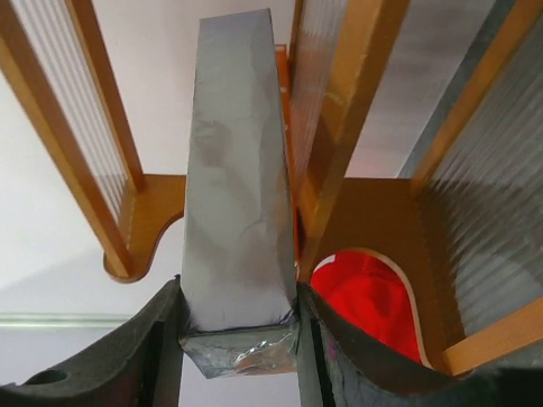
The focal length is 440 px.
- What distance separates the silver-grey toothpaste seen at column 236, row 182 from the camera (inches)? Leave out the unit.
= 6.0
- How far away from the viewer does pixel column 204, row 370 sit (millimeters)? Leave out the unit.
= 148
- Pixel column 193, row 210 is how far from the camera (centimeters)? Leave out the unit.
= 14.8
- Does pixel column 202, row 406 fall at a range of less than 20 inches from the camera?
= no
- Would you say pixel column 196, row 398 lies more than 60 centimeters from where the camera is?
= yes
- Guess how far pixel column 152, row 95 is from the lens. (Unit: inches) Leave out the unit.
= 16.6
